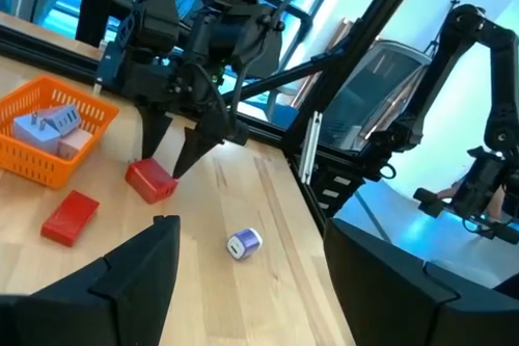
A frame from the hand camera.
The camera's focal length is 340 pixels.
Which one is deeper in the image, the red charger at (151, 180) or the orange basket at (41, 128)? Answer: Farther: the red charger
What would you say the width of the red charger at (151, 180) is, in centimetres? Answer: Around 7 centimetres across.
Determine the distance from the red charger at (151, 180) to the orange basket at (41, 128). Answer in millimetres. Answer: Best guess: 144 millimetres.
